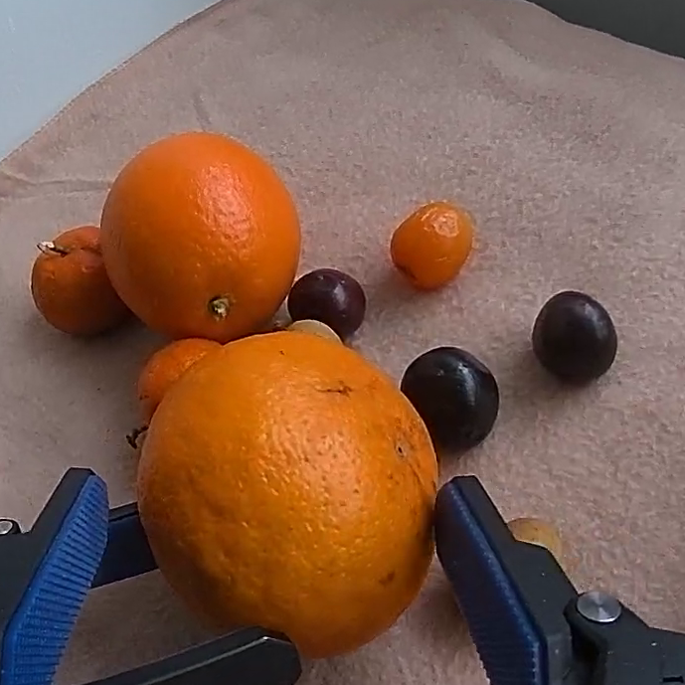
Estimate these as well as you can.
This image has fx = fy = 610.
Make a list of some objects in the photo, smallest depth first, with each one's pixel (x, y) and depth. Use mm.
dark purple grape: [574, 336], 148 mm
dark purple grape: [455, 395], 149 mm
dark purple grape: [332, 297], 182 mm

